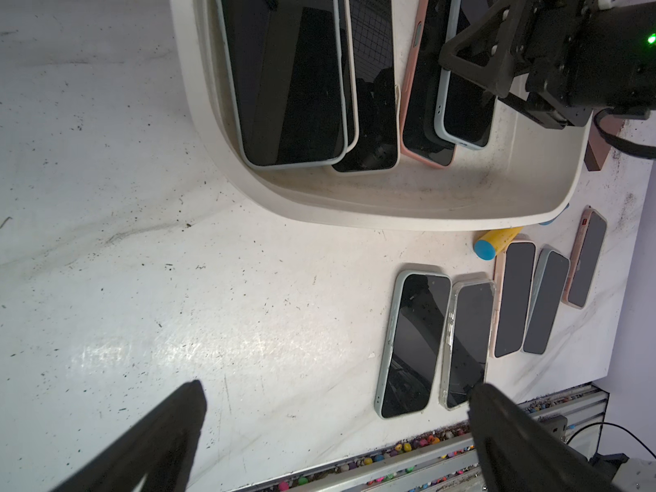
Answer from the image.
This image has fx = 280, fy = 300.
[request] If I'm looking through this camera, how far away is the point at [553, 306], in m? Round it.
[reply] About 0.42 metres
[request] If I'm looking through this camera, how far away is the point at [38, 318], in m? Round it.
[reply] About 0.17 metres
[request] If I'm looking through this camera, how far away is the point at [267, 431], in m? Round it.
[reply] About 0.25 metres
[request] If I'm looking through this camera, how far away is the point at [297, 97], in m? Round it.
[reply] About 0.19 metres
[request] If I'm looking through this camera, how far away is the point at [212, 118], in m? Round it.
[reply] About 0.12 metres
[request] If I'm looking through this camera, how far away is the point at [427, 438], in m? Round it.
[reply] About 0.37 metres
